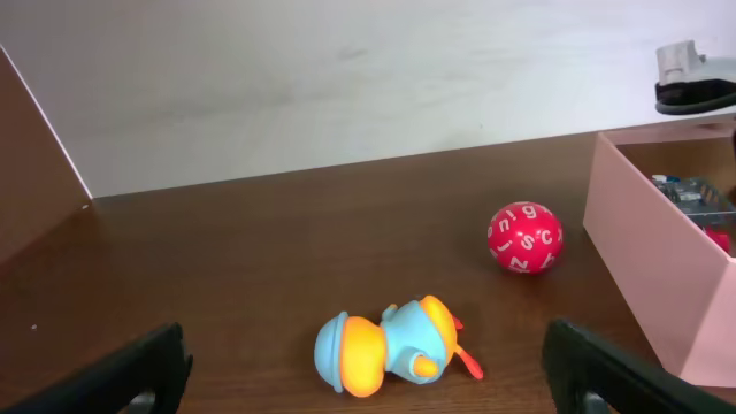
Query: For the red numbered ball to come early in a sideways sweep across the picture, which side should the sweep start on, left or right?
Result: Right
Query: If the duck toy shifted slightly left in the frame, would the horizontal distance between the duck toy and the red numbered ball shrink?
Result: No
Query: If the image is revealed gradually from the bottom up, which of the red numbered ball or the duck toy appears first?
Result: The duck toy
